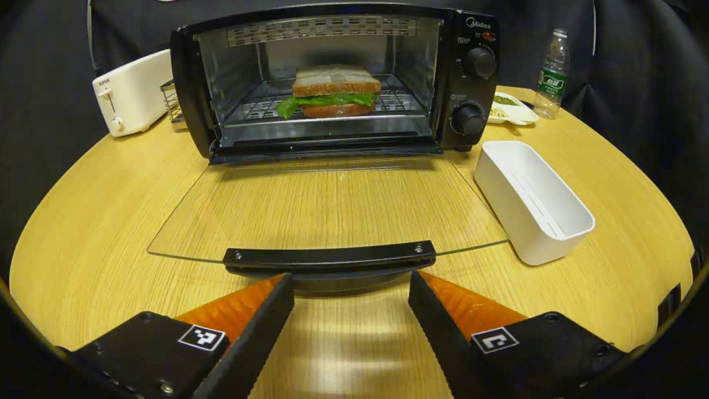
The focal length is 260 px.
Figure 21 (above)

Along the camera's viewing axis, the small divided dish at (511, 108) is 36.3 cm out.
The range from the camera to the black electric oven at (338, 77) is 24.9 cm.
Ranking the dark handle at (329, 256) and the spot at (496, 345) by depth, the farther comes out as the dark handle at (329, 256).
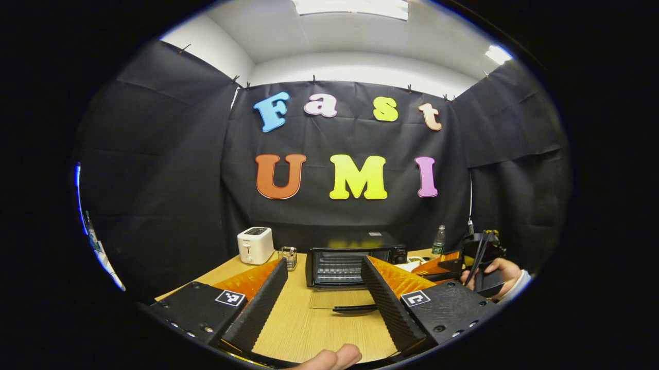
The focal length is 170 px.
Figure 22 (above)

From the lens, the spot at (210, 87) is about 64.9 cm away.
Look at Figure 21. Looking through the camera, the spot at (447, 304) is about 11.0 cm away.
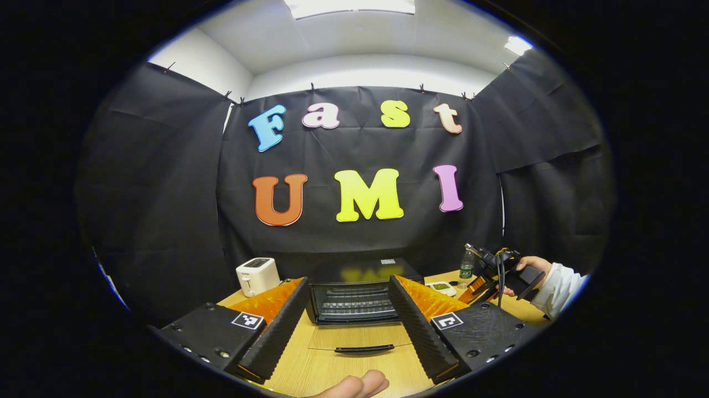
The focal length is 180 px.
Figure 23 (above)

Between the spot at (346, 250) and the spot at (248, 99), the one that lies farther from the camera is the spot at (248, 99).
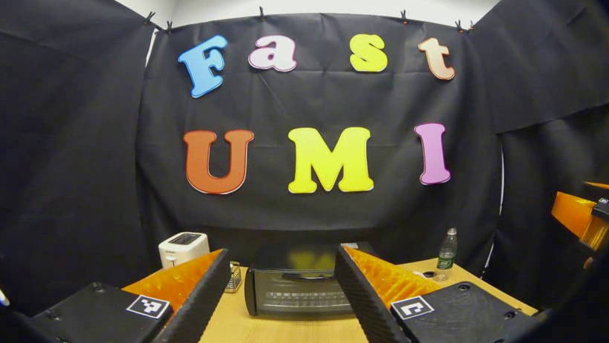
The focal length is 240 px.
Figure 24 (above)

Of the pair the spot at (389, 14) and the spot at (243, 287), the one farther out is the spot at (389, 14).
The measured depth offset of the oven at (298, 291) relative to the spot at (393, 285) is 36.5 cm.
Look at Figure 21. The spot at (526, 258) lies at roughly 17.6 cm from the camera.
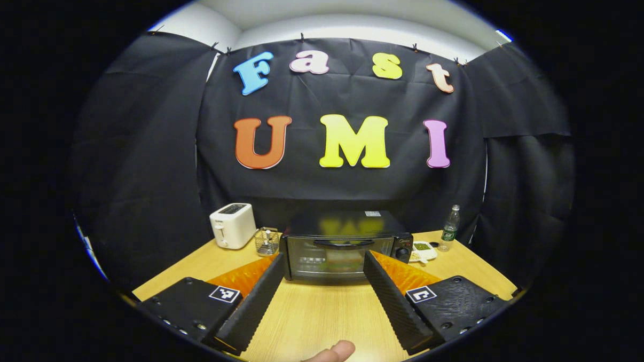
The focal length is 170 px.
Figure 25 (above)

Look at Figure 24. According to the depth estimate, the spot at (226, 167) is 89.9 cm from the camera.
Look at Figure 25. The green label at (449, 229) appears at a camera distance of 44.9 cm.
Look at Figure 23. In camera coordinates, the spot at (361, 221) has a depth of 82.6 cm.
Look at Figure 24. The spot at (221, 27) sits 92.3 cm from the camera.
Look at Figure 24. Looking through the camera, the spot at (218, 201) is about 87.2 cm away.
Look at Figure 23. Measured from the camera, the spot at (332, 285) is 40.5 cm away.
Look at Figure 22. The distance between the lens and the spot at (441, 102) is 91.0 cm.
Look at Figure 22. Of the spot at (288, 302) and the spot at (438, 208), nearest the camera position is the spot at (288, 302).
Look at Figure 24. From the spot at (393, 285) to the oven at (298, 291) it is 44.0 cm.
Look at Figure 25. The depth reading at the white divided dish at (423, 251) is 47.3 cm.
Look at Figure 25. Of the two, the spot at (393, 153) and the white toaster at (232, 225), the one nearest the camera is the white toaster at (232, 225).
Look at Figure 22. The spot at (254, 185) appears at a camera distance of 88.9 cm.
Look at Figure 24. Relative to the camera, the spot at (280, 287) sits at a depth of 46.2 cm.
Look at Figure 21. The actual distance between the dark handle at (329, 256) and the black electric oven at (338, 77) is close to 21.0 cm.
